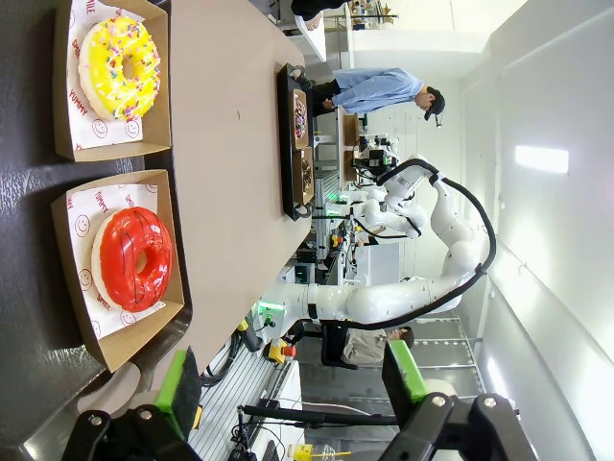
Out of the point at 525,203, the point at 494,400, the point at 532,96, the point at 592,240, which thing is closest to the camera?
the point at 494,400

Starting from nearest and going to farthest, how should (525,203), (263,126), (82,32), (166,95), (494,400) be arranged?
1. (494,400)
2. (82,32)
3. (166,95)
4. (263,126)
5. (525,203)

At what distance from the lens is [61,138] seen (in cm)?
19.8

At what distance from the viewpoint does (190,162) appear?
43.2 cm

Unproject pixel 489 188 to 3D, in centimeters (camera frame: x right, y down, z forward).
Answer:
(236.8, -60.8, 390.6)

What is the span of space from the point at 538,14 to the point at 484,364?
4051 millimetres

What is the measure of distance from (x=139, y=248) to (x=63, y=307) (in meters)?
0.083

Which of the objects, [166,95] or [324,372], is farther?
[324,372]

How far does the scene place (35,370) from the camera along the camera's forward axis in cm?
19.1

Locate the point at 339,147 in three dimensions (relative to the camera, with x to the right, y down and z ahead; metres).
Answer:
(0.290, -0.687, 2.595)

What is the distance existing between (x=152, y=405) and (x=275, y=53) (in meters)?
0.855

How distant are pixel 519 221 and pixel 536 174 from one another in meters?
0.582

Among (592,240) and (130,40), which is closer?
(130,40)

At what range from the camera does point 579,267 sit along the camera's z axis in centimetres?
201.1

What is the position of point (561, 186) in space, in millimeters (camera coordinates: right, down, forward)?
(2156, -416, 2291)

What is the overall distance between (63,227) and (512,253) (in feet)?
12.798

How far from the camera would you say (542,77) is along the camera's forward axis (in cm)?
242.0

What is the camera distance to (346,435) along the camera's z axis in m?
3.016

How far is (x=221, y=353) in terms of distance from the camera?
83.3cm

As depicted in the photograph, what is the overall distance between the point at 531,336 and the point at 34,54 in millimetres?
3589

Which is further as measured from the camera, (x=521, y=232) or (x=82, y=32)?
(x=521, y=232)

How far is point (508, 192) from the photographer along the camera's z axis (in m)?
3.394

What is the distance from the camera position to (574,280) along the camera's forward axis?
81.74 inches
